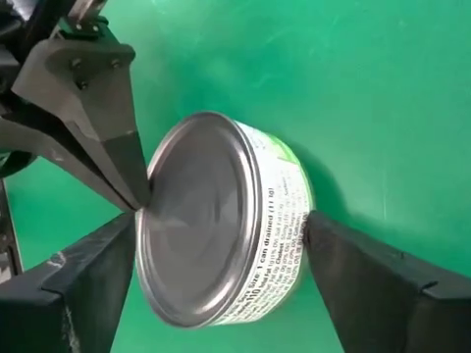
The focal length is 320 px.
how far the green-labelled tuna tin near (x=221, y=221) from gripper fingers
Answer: About 0.005 m from the green-labelled tuna tin near (x=221, y=221).
